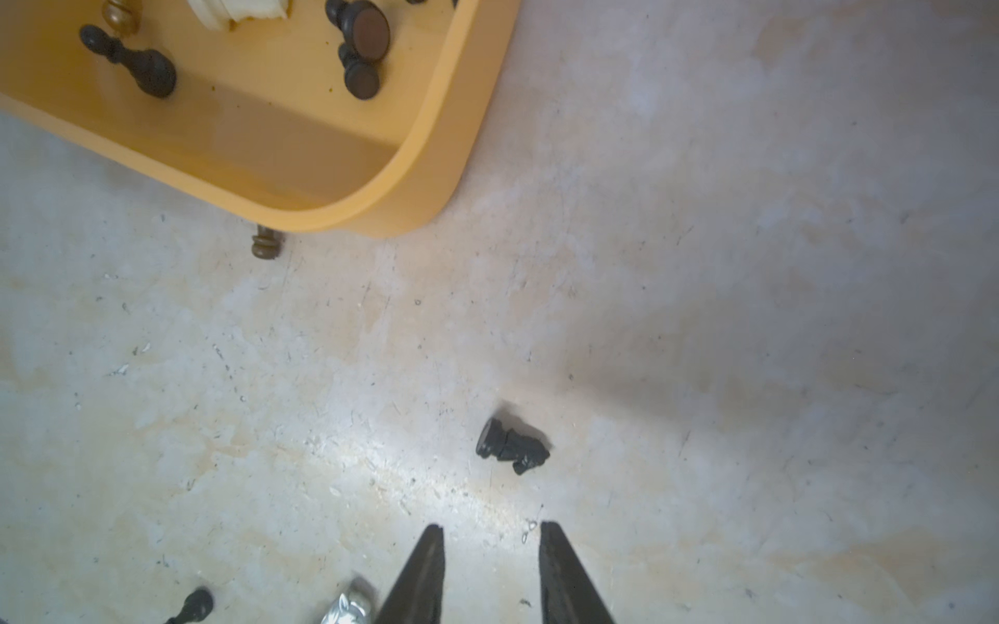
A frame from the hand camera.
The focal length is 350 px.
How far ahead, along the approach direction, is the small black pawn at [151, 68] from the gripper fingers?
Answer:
151 mm.
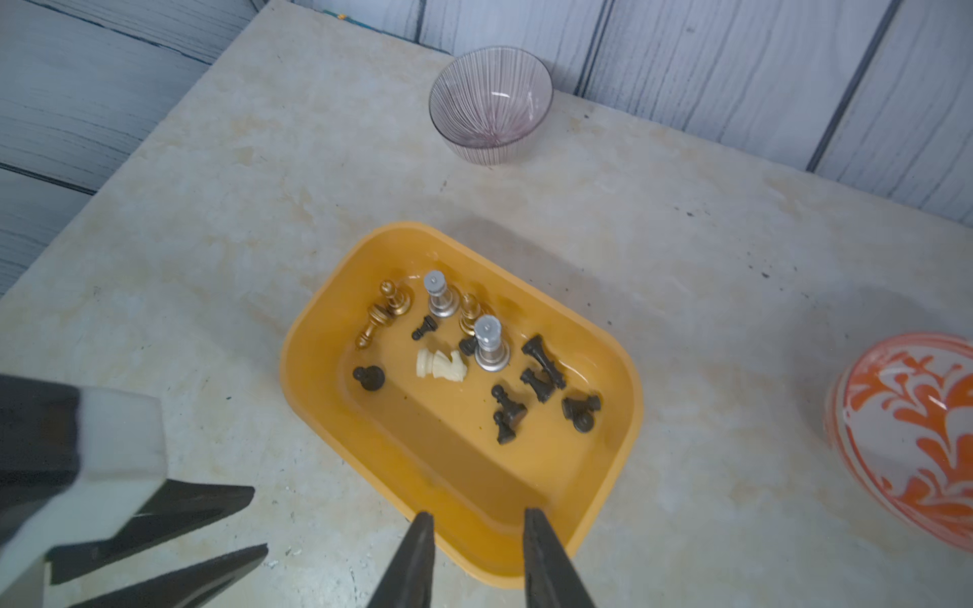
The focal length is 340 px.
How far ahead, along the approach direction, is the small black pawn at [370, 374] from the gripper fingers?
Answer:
179 mm.
